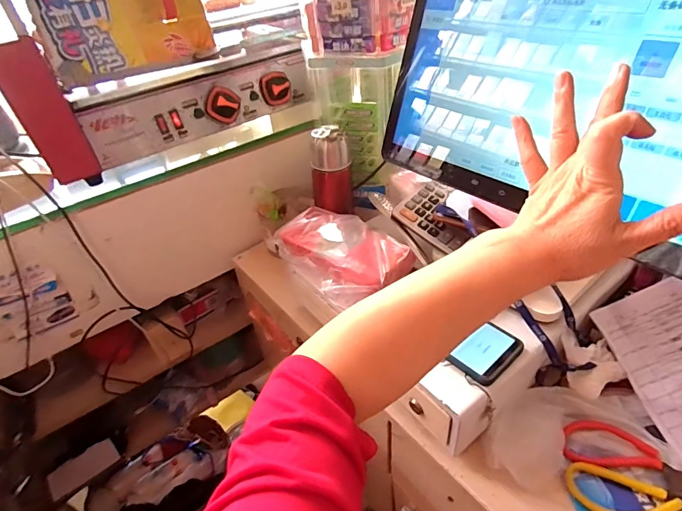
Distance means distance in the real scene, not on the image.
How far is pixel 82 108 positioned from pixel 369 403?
1.933 ft

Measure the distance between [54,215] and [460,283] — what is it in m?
0.582

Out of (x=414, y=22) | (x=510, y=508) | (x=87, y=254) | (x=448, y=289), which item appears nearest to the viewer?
(x=448, y=289)

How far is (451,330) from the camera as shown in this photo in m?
0.322

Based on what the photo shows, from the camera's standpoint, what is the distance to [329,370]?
0.966 feet

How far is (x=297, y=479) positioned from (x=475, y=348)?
28.3 cm

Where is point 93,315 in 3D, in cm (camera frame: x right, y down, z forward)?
(-43.0, 10.5, 70.5)

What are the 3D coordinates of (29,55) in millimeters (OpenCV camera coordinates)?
(-405, -260, 526)

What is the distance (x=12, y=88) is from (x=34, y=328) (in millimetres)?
364

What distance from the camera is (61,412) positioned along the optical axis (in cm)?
81.4

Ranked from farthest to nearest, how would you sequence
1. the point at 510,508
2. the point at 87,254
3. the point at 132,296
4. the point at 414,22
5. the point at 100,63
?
the point at 132,296 → the point at 87,254 → the point at 100,63 → the point at 414,22 → the point at 510,508

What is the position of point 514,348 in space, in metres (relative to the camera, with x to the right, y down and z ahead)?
(0.189, 0.102, 0.441)

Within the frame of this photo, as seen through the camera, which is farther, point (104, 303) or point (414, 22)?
point (104, 303)

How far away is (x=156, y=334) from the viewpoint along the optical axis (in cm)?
84.4

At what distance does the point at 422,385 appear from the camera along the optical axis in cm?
43.2

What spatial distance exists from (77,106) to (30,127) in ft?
0.233

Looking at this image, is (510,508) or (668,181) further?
(510,508)

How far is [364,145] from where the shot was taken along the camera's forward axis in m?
0.653

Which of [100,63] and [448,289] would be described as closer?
[448,289]

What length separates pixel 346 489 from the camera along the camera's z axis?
0.260 m

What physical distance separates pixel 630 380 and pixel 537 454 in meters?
0.149

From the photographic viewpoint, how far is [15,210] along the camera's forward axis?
23.24 inches

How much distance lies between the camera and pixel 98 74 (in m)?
0.579
